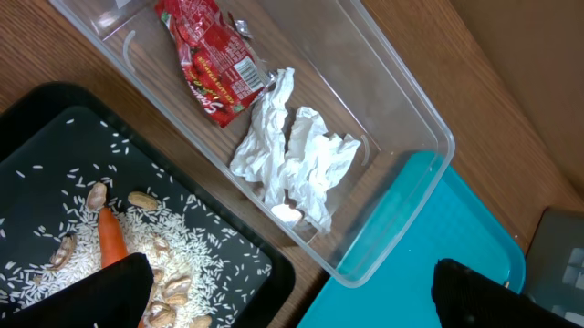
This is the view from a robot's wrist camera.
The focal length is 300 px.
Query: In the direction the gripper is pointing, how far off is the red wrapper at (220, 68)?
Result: Approximately 22.2 cm
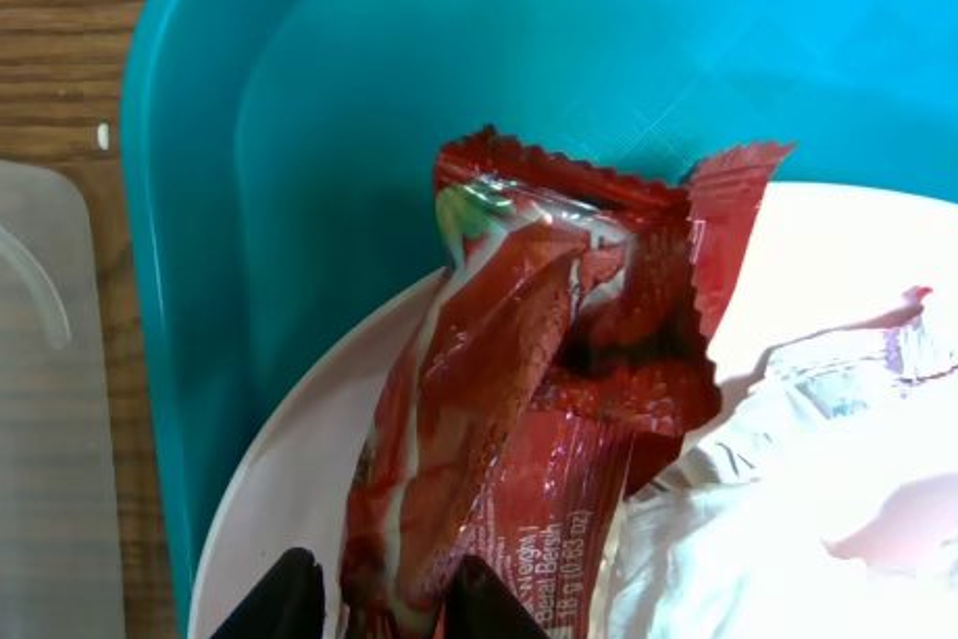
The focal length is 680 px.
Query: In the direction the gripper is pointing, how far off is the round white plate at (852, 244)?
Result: Approximately 2.5 cm
